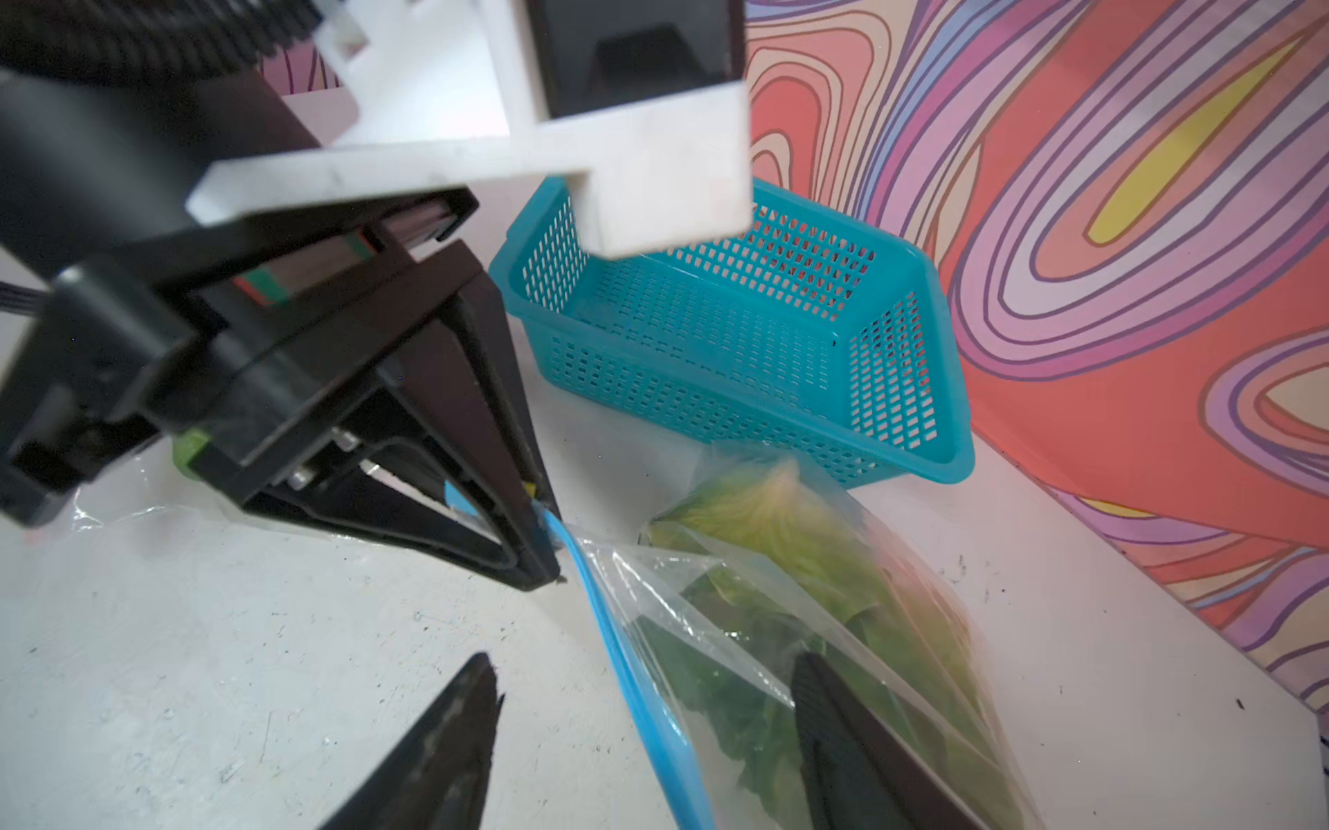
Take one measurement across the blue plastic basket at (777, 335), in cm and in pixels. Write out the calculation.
Actual size: about 36.1 cm
Edge pixels: (507, 236), (964, 388)
Size in pixels = sqrt((964 - 507)^2 + (388 - 236)^2) = 482 px
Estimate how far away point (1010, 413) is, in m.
0.50
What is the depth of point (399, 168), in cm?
7.3
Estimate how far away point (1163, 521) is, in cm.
45.1
